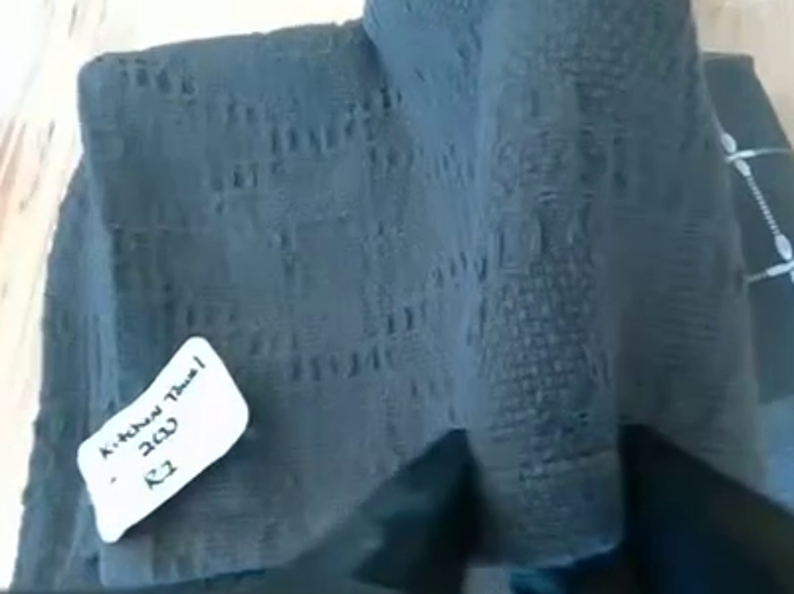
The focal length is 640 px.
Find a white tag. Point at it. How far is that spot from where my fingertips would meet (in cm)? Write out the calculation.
Where the fingertips would meet: pixel (552, 466), depth ≈ 10.9 cm
White tag: pixel (177, 430), depth ≈ 16.1 cm
Ahead = object depth - fingertip depth = 16.1 - 10.9 = 5.2 cm
Right of the fingertips ≈ -8.9 cm
Down from the fingertips ≈ 0.0 cm
Straight-line distance = sqrt(ahead^2 + right^2 + down^2) = sqrt(5.2^2 + (-8.9)^2 + 0.0^2) = 10.3 cm
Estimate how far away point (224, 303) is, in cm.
17.5
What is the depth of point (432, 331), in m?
0.168
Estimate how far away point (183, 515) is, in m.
0.159
